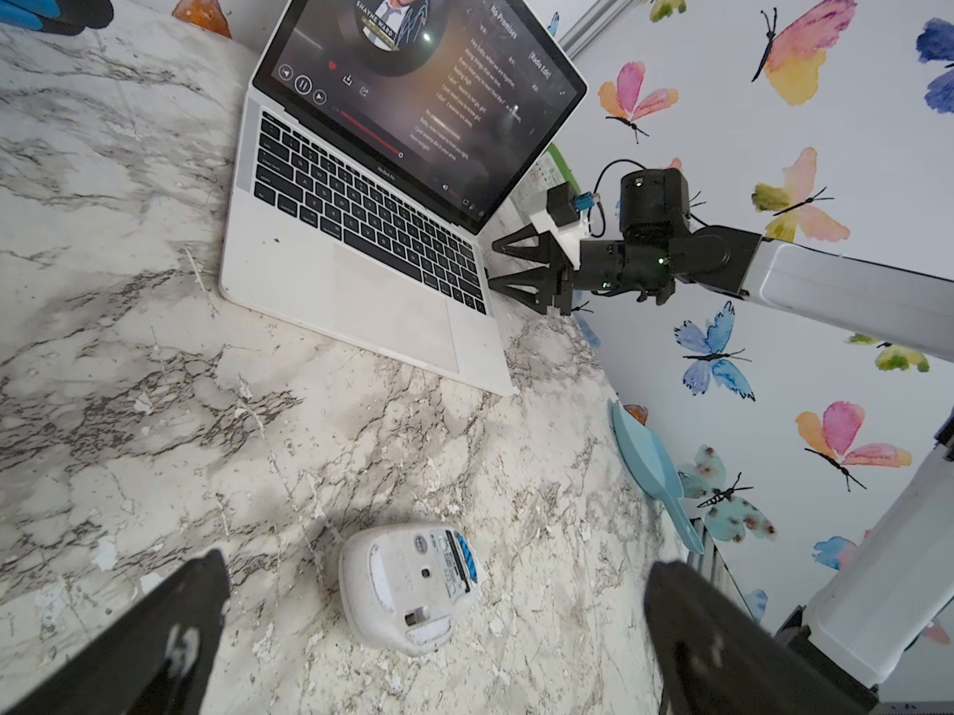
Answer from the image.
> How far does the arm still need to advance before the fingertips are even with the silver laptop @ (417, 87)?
42.3 centimeters
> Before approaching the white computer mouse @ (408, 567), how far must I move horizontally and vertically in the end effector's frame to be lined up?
1.5 centimeters to the left / 14.8 centimeters down
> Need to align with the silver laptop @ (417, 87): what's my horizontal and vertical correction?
1.6 centimeters to the left / 8.4 centimeters up
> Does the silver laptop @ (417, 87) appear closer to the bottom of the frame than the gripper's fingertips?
no
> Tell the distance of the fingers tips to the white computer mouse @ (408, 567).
18.6 centimeters
